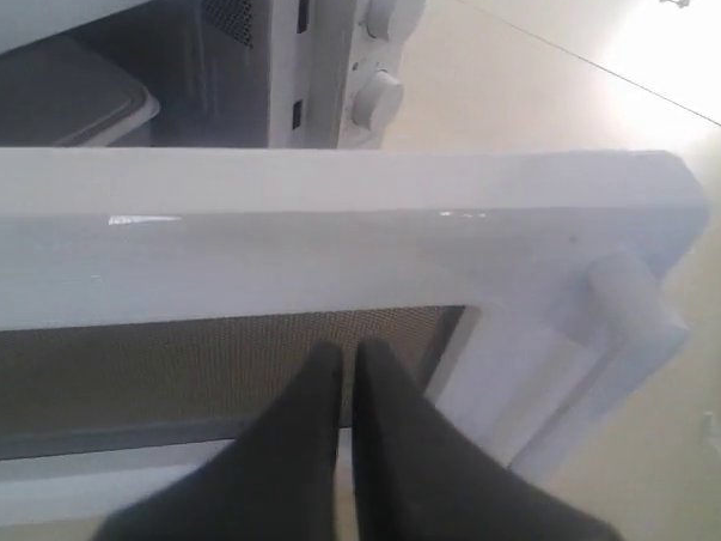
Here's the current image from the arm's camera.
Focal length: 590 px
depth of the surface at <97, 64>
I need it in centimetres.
38.9 cm
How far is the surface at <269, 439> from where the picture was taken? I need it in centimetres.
7.8 cm
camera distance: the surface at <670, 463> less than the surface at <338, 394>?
No
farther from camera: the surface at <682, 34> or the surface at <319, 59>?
The surface at <682, 34>
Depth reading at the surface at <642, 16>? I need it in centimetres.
85.0 cm
